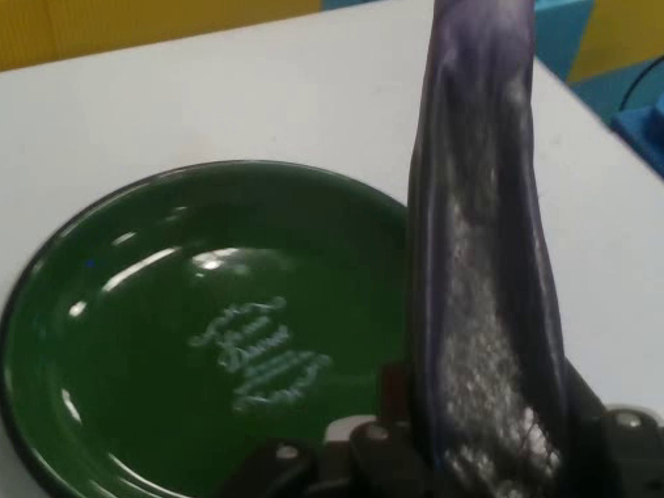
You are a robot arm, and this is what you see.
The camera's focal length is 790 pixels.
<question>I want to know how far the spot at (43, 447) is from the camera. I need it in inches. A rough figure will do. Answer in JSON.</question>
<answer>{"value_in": 13}</answer>
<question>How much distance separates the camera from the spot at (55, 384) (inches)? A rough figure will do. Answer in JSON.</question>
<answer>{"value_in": 15}</answer>
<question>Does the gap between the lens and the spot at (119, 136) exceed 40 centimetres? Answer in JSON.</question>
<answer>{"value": true}</answer>
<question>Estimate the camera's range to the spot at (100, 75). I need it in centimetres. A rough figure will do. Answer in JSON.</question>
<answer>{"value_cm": 54}</answer>
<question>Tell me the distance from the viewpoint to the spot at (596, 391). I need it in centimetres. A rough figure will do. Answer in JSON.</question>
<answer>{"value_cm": 40}</answer>
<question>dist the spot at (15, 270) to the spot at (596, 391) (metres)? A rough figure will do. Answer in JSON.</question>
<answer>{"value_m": 0.30}</answer>
